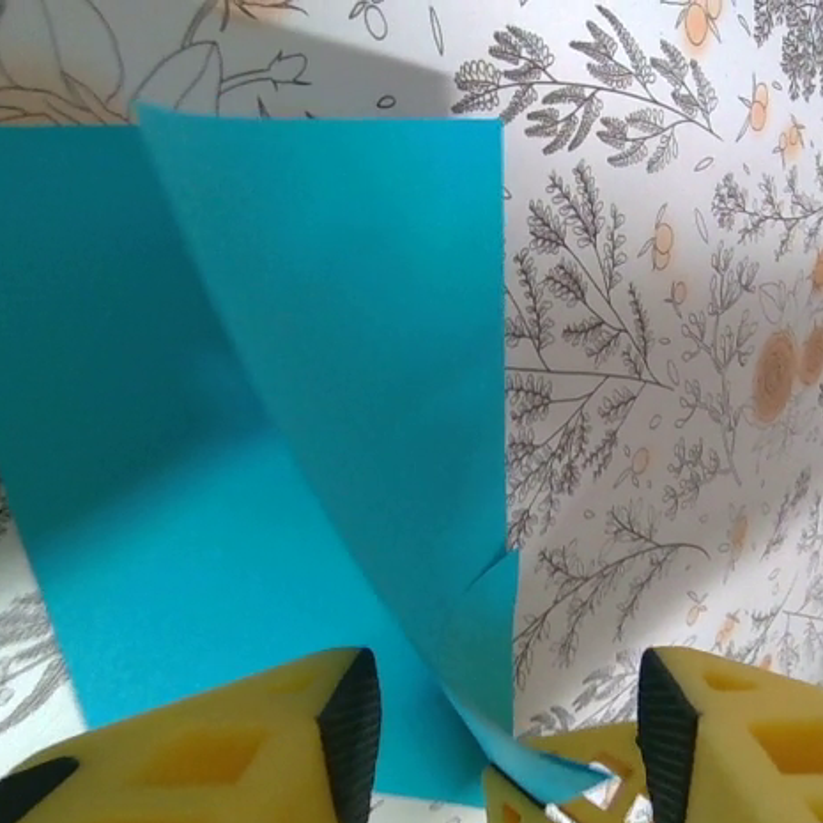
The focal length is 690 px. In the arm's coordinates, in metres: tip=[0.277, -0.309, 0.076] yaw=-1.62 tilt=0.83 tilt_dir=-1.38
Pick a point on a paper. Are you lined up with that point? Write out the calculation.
Paper: pixel (193, 567)
Where the gripper would land, going straight down: (285, 550)
Error right in the image: about -0.017 m
Error up in the image: about 0.002 m
Image right, in the arm's axes = (cos(yaw), sin(yaw)) = (cos(-1.62), sin(-1.62)) = (-0.049, -0.999)
Image up, in the arm's axes = (-sin(yaw), cos(yaw)) = (0.999, -0.049)
Move = error right * image right + error up * image up = -0.017 * (-0.049, -0.999) + 0.002 * (0.999, -0.049) = (0.003, 0.017) m
New position = tip + move = (0.277, -0.309) + (0.003, 0.017) = (0.280, -0.292) m
Length of the move = sqrt(0.003^2 + 0.017^2) = 0.017 m
Lined up (within 0.02 m)? 0.017 < 0.02, so yes
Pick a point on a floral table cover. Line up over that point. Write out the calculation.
Floral table cover: pixel (751, 190)
Where the gripper would land, going straight down: (285, 550)
Error right in the image: about 0.185 m
Error up in the image: about 0.071 m
Image right, in the arm's axes = (cos(yaw), sin(yaw)) = (cos(-1.62), sin(-1.62)) = (-0.049, -0.999)
Image up, in the arm's axes = (-sin(yaw), cos(yaw)) = (0.999, -0.049)
Move = error right * image right + error up * image up = 0.185 * (-0.049, -0.999) + 0.071 * (0.999, -0.049) = (0.062, -0.188) m
New position = tip + move = (0.277, -0.309) + (0.062, -0.188) = (0.339, -0.497) m
Length of the move = sqrt(0.062^2 + (-0.188)^2) = 0.198 m
Already lined up (within 0.02 m)? 0.198 >= 0.02, so no
